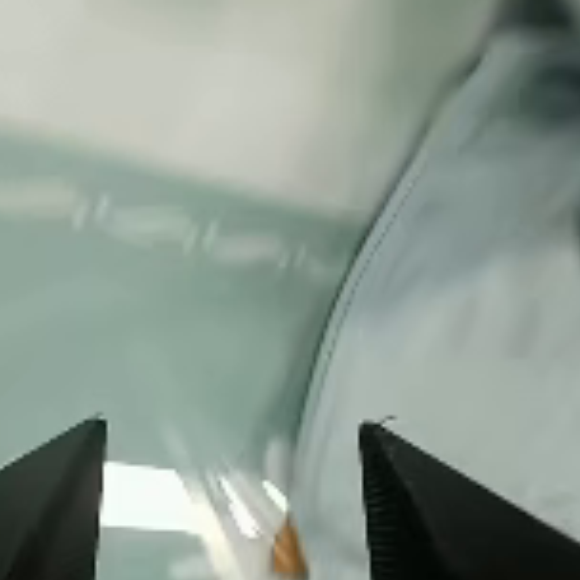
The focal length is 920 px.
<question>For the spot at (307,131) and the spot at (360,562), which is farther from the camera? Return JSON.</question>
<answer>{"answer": "spot at (360,562)"}</answer>
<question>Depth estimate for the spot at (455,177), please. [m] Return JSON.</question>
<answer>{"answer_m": 0.316}</answer>
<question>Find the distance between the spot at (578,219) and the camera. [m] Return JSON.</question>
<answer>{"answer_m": 0.354}</answer>
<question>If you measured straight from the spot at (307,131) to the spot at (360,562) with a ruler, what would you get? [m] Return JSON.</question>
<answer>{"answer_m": 0.189}</answer>
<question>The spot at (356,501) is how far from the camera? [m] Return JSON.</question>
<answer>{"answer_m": 0.358}</answer>
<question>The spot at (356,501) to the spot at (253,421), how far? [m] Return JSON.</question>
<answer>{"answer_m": 0.069}</answer>
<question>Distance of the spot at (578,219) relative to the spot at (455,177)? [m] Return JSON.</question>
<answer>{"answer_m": 0.066}</answer>
